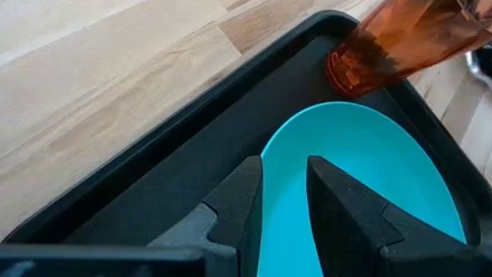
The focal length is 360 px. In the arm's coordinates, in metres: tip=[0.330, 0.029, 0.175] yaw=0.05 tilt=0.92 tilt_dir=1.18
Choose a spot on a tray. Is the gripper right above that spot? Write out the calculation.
Tray: at (130, 201)
Going straight down, the gripper lands at: (142, 239)
Offset right in the picture ≈ -0.012 m
Offset up in the picture ≈ 0.025 m
Picture right, in the arm's axes = (cos(yaw), sin(yaw)) = (cos(0.05), sin(0.05)) = (0.999, 0.050)
Picture up, in the arm's axes = (-sin(yaw), cos(yaw)) = (-0.050, 0.999)
Move = offset right × picture right + offset up × picture up = -0.012 × (0.999, 0.050) + 0.025 × (-0.050, 0.999) = (-0.013, 0.024) m
New position = tip + move = (0.330, 0.029) + (-0.013, 0.024) = (0.317, 0.053) m
Length of the move = √((-0.013)² + 0.024²) = 0.027 m
Lined up (within 0.02 m)? 0.027 ≥ 0.02, so no
